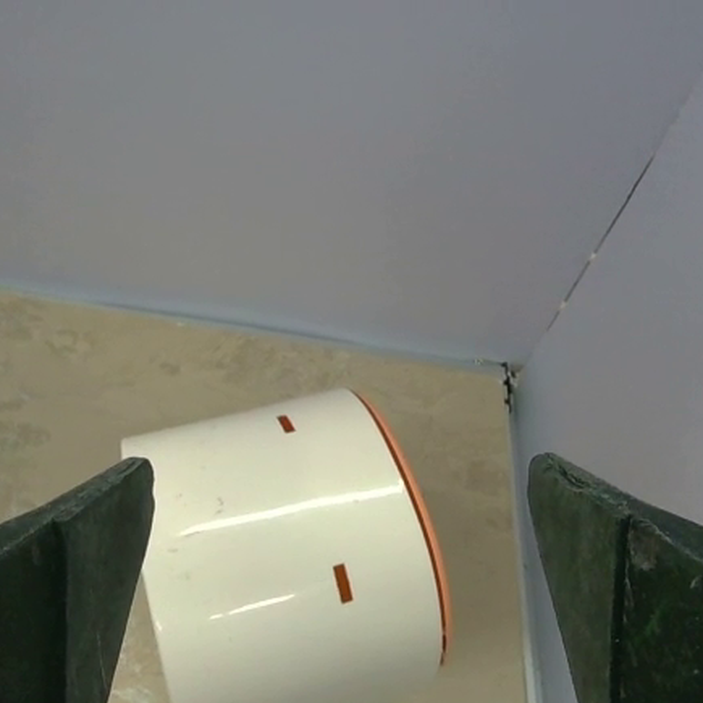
Q1. How far do the fingertips need to slide left or right to match up with the big white cylinder located at x=294, y=580, in millimetres? A rough figure will do. Number only. Positive means right.
A1. -27

Q2. How far ahead of the fingertips is the big white cylinder located at x=294, y=580, measured along the gripper's pointing direction, in millimetres? A rough figure will do. Number only.
A2. 64

